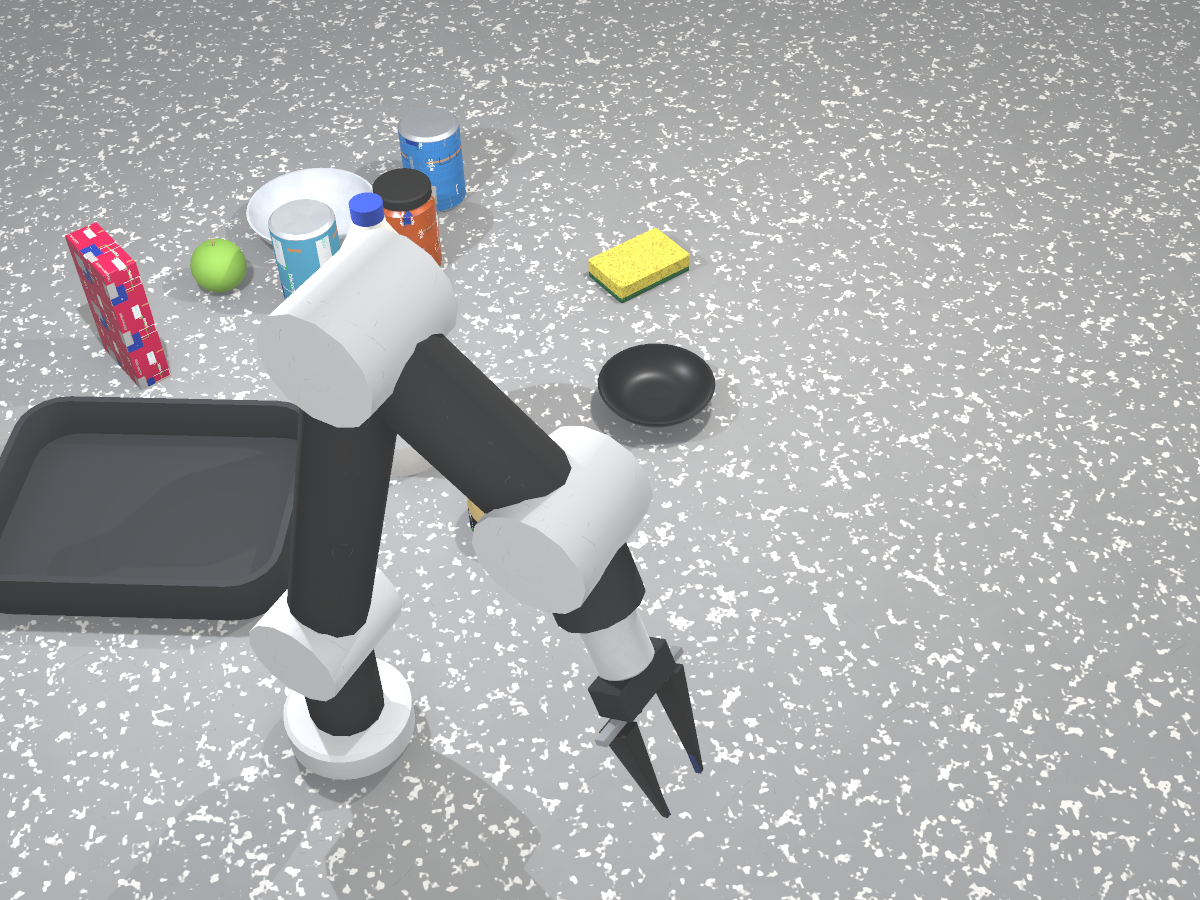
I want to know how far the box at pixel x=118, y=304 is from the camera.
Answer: 1.48 m
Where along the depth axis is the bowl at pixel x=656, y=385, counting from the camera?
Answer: 1.56 m
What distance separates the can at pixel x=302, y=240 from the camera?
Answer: 1.58 m
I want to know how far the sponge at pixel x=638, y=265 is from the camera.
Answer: 1.67 m
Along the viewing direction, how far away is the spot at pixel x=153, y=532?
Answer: 1.42 m
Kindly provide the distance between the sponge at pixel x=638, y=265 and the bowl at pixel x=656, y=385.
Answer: 0.18 m
